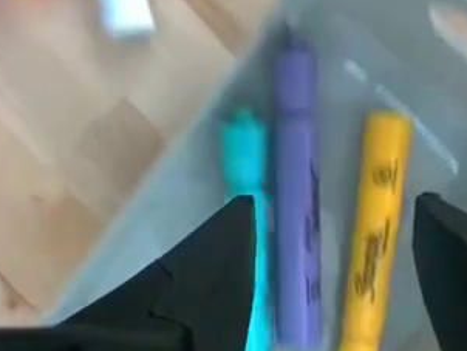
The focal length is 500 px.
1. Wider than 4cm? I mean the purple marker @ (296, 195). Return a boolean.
false
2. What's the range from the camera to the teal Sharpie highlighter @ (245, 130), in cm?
Estimated at 18.1cm.
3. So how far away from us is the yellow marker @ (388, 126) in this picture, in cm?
About 19.2cm from the camera.
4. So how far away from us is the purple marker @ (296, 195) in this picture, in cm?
That's 19.1cm.
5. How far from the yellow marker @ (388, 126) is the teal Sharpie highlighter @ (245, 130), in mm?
Just about 55mm.
